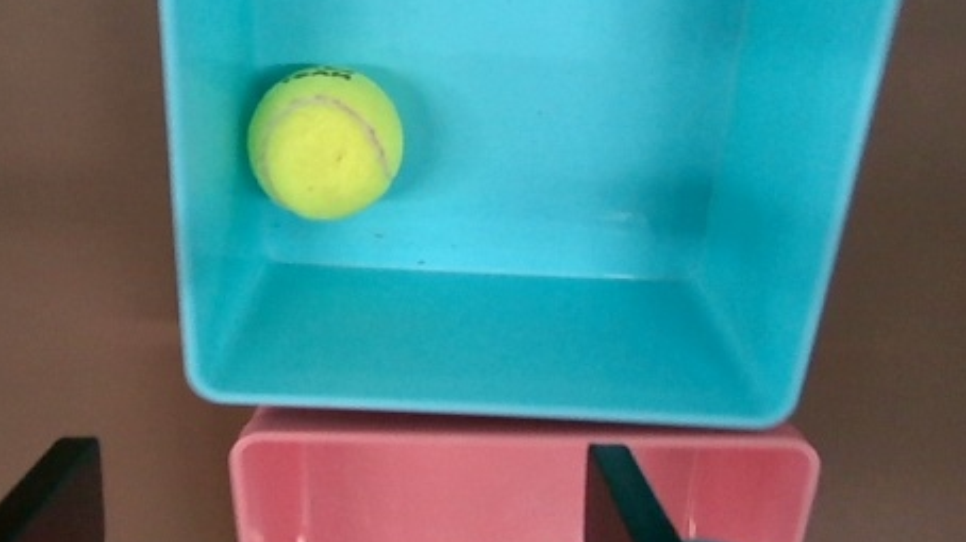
Image up/down needed from the tool axis for the blue bin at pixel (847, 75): Up.
TCP correction for the yellow-green tennis ball: 0.02 metres to the left; 0.05 metres up.
the blue bin lateral position vs fingertips: 0.16 metres to the right.
